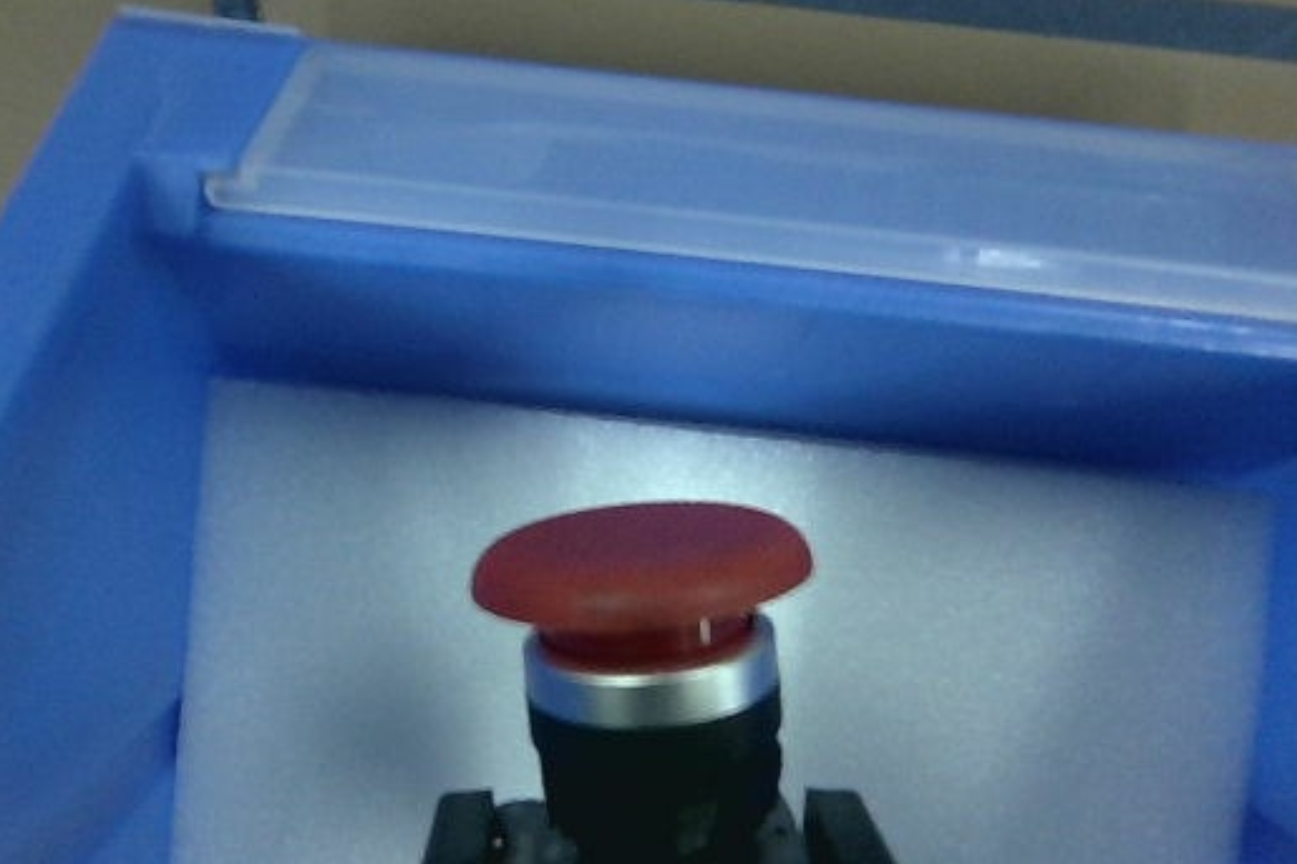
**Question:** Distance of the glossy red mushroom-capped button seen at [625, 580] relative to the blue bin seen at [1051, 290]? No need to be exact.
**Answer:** 3 inches

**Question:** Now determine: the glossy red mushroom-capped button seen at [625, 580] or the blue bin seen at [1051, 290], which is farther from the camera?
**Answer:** the blue bin

